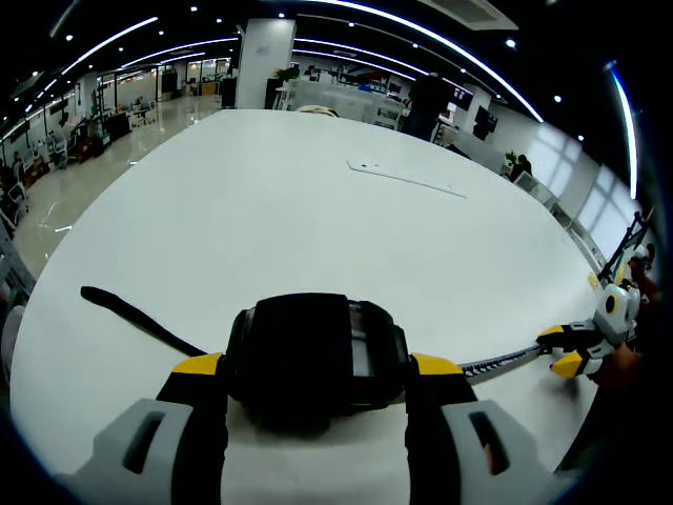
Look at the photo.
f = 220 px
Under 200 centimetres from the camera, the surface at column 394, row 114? no
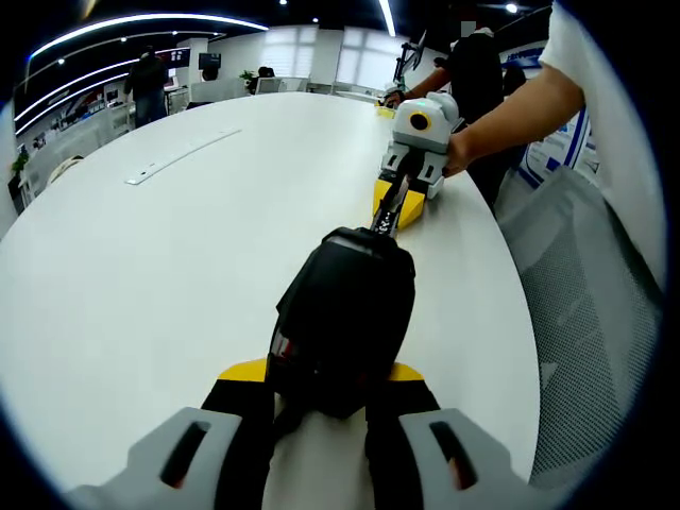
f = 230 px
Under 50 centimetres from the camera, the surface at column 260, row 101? no
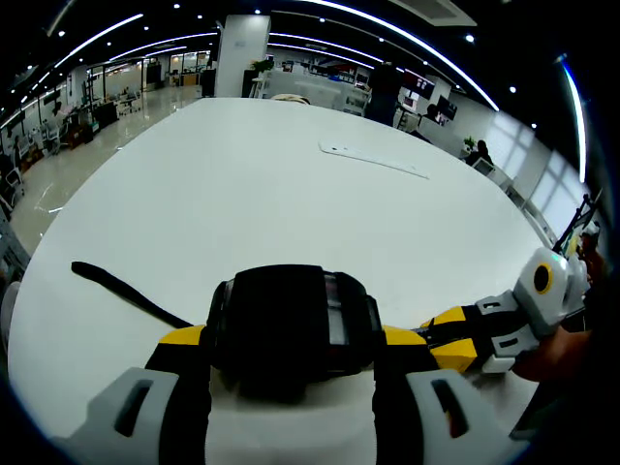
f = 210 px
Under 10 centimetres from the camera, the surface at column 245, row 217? no
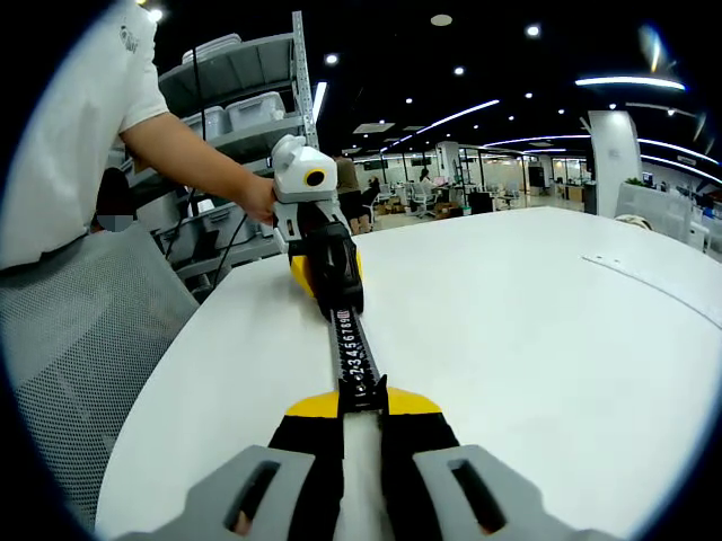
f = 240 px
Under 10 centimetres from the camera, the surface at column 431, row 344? no
